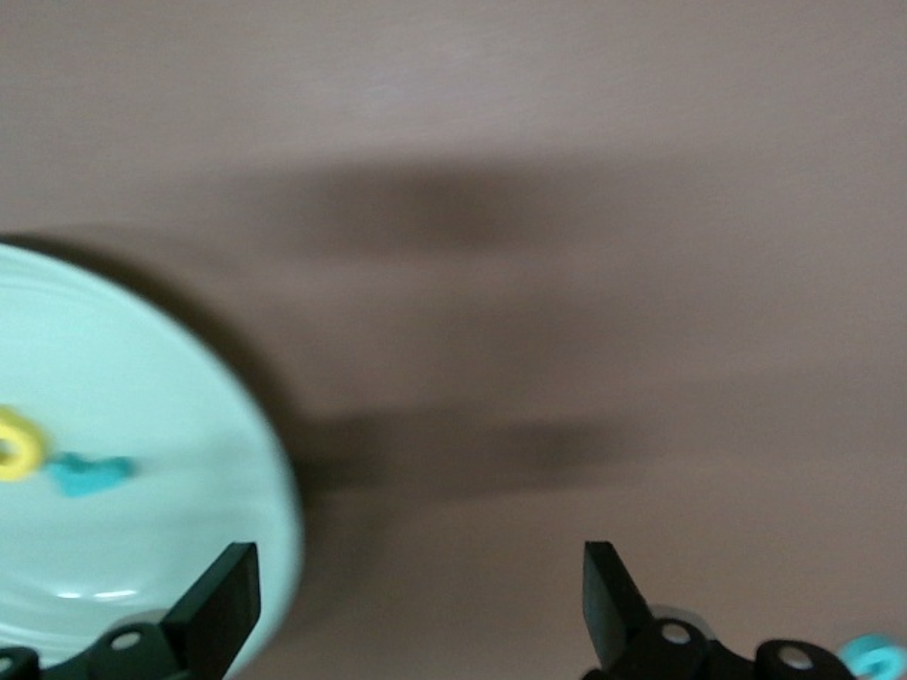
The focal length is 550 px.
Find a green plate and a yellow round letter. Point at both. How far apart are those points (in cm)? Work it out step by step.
Green plate: at (129, 427), depth ≈ 20.0 cm
Yellow round letter: at (17, 444), depth ≈ 19.7 cm
Gap across the image ≈ 4.0 cm
Depth gap = 20.0 − 19.7 = 0.3 cm
Distance = √(gap across the image² + depth gap²) = √(4.0² + 0.3²) = 4.0 cm
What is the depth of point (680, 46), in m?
0.172
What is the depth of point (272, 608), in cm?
20.9
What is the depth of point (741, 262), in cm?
19.6
